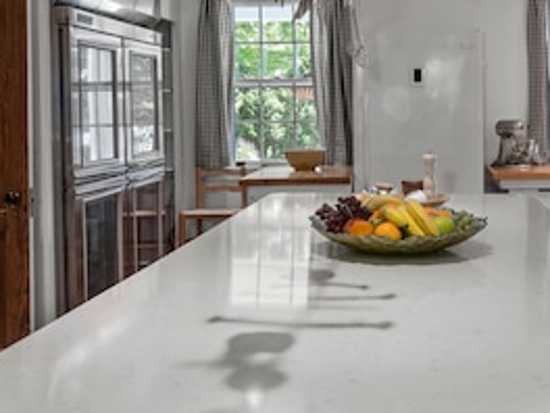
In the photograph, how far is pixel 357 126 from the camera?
5559 mm

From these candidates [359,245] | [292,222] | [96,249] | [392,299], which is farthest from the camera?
[96,249]

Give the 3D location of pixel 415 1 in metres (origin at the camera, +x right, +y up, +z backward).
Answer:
(1.04, 1.53, -5.84)

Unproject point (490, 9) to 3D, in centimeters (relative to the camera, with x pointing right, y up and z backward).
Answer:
(160, 146, -576)

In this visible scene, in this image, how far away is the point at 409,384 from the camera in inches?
44.7

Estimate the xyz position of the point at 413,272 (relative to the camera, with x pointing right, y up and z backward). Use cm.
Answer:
(33, -16, -194)

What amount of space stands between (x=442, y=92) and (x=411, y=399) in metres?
4.50

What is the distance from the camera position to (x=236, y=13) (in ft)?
20.7

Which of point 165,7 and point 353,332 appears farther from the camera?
point 165,7

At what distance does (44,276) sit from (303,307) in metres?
2.90

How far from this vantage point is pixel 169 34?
601 centimetres

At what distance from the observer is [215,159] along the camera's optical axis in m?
6.21

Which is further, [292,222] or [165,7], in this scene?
[165,7]

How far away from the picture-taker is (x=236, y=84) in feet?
20.9

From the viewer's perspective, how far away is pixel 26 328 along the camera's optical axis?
13.7 feet

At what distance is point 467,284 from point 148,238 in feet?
12.9

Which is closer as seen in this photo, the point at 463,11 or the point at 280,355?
the point at 280,355

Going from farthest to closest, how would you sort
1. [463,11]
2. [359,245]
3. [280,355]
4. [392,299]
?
[463,11]
[359,245]
[392,299]
[280,355]

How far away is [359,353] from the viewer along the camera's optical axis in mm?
1299

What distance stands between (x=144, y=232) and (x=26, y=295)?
131 cm

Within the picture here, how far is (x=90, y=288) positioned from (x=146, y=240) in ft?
2.92

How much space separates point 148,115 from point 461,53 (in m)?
2.11

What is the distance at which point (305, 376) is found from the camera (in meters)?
1.20
